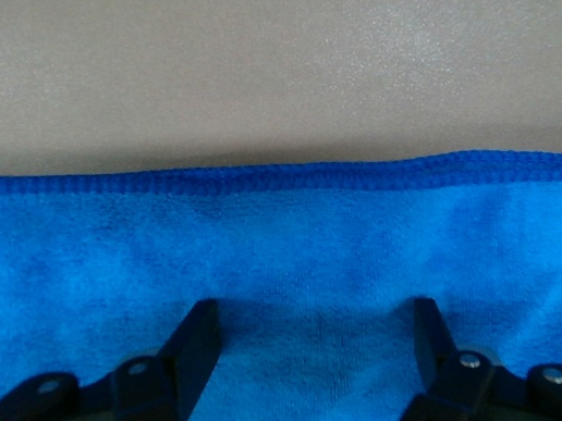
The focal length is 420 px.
Break down the path from the hand to the towel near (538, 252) into its three gripper-frame parts. I need it in mm. Roughly is fine. Spell it out.
Answer:
Right by seventy-six millimetres; up by thirty-two millimetres; back by twenty-one millimetres
